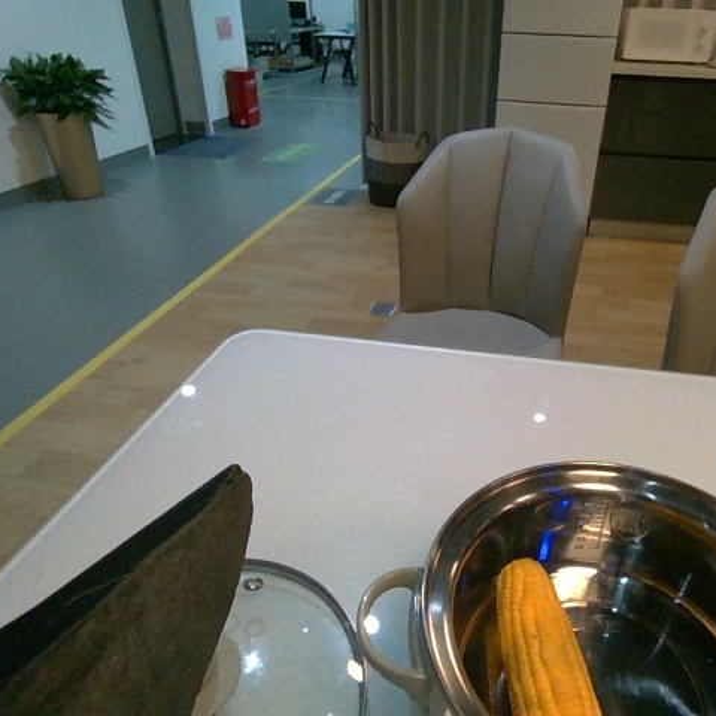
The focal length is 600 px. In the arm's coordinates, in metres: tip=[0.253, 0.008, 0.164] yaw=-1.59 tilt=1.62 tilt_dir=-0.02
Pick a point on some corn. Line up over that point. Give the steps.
Corn: at (543, 646)
Spot straight below the gripper: below the picture
Error right in the picture ≈ 0.054 m
Error up in the picture ≈ 0.137 m
Picture right, in the arm's axes = (cos(yaw), sin(yaw)) = (cos(-1.59), sin(-1.59)) = (-0.019, -1.000)
Picture up, in the arm's axes = (-sin(yaw), cos(yaw)) = (1.000, -0.019)
Move = error right * picture right + error up * picture up = 0.054 * (-0.019, -1.000) + 0.137 * (1.000, -0.019) = (0.136, -0.057) m
Target = tip + move = (0.253, 0.008) + (0.136, -0.057) = (0.389, -0.049) m
Length of the move = sqrt(0.136^2 + (-0.057)^2) = 0.147 m
Lined up before the move (within 0.02 m)? 0.147 >= 0.02, so no
